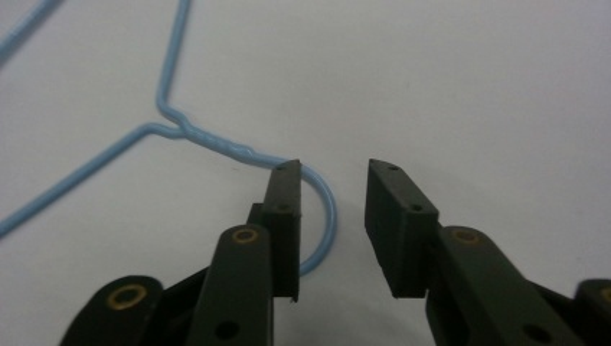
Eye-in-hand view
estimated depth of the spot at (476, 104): 5.7 inches
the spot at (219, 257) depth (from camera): 2.5 inches
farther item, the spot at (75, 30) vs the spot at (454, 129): The spot at (75, 30)
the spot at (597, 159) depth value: 5.2 inches
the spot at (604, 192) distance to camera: 5.0 inches
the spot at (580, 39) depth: 6.0 inches
